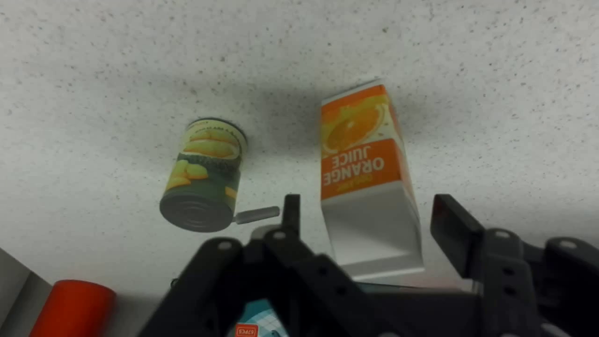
> Which has the lower depth value, the point at (x=390, y=50) or the point at (x=346, y=224)?
point at (x=346, y=224)
> From the camera, how far is the point at (x=549, y=303) in millimetres? No need to be exact. Just the number.
115
> Is the gap between the camera and the point at (x=519, y=276) smaller than 200 mm?
yes
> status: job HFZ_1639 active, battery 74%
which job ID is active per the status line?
The active job is HFZ_1639.
> How far is the yellow-green can at (x=206, y=173) from where the picture was taken in millimetres? No need to be exact. Just the number.
197
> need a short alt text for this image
A black gripper reaches toward an orange juice carton, with a small can lying to its left.
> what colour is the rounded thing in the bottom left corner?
It's red-orange.
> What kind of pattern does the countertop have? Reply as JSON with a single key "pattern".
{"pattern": "small dark speckles"}
